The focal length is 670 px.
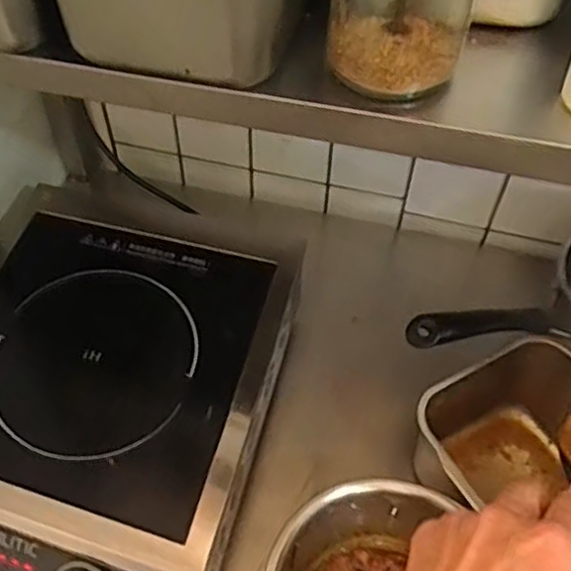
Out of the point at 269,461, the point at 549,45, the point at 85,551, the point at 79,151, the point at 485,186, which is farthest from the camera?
the point at 79,151

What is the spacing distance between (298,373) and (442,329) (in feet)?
0.623

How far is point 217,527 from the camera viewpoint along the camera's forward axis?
551 mm

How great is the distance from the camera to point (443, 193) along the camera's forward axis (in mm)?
818

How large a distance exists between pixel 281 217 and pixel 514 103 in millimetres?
462

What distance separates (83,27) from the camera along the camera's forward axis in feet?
1.351

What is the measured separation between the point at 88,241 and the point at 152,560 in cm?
32.7

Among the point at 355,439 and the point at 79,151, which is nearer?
the point at 355,439

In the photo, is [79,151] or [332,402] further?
[79,151]

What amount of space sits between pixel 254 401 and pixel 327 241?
355mm

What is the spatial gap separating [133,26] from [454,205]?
522 mm

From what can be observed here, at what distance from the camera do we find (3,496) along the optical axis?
564mm

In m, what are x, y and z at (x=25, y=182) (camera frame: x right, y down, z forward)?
(-0.328, -0.129, 0.810)

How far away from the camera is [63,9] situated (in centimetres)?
40.7

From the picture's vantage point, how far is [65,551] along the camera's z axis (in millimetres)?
544

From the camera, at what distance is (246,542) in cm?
64.4

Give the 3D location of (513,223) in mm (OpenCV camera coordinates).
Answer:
(264, -75, 828)

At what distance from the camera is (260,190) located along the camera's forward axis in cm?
90.2

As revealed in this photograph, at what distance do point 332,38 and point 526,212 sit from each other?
1.533 ft

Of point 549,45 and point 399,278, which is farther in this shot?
point 399,278

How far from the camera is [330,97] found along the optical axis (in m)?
0.473

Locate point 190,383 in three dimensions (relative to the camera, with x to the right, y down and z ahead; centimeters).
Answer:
(-8.7, 8.8, 61.6)

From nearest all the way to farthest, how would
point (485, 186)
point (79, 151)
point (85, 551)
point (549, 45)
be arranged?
1. point (549, 45)
2. point (85, 551)
3. point (485, 186)
4. point (79, 151)
